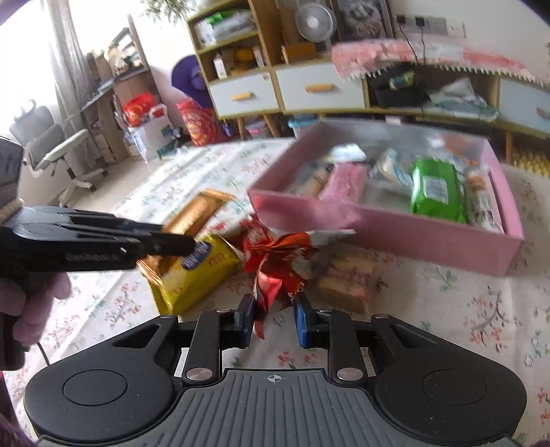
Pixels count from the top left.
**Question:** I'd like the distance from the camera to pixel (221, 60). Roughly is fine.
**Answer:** 40 in.

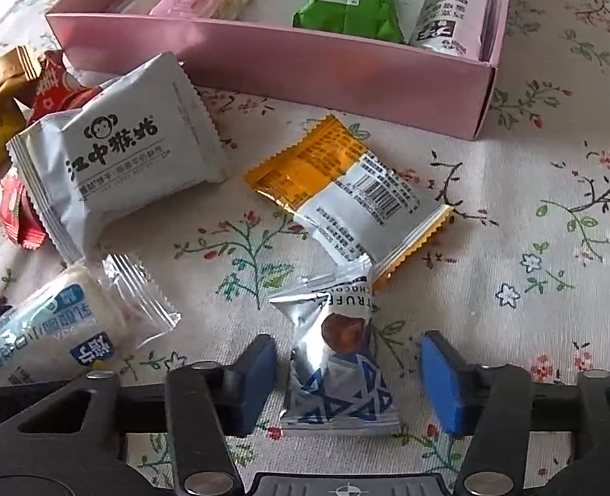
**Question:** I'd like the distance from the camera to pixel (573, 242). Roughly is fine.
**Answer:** 7 in.

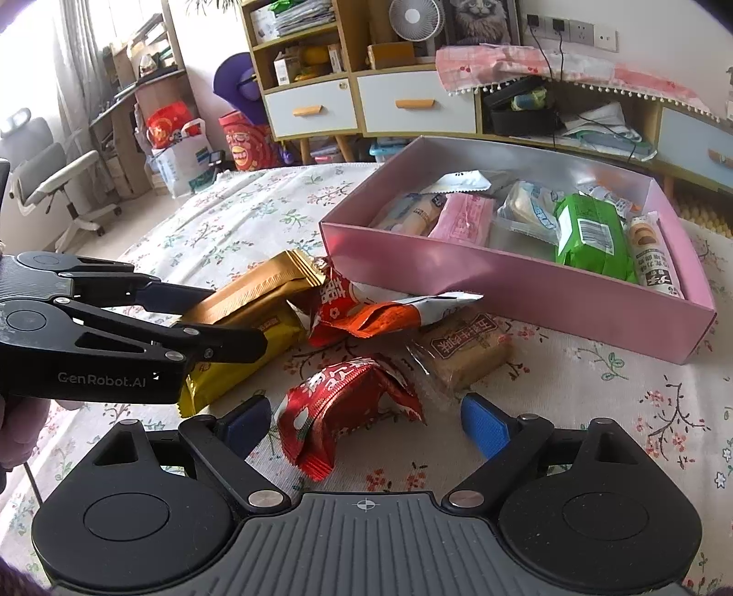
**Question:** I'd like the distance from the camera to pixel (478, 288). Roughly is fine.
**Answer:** 7 in.

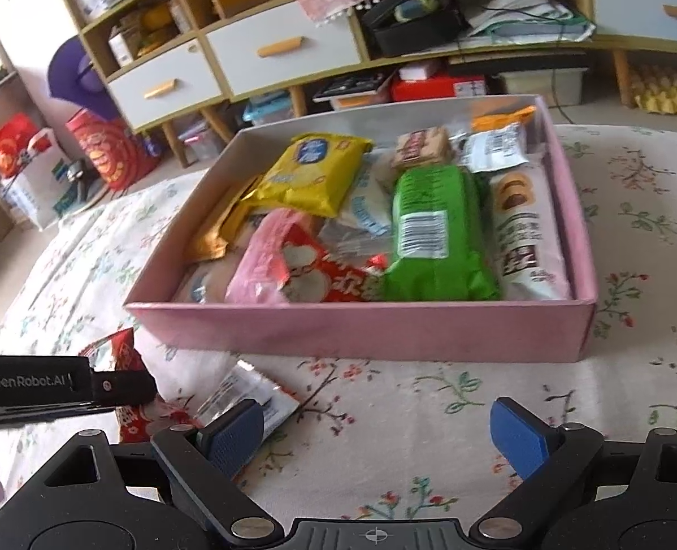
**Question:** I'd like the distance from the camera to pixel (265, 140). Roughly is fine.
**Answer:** 14 in.

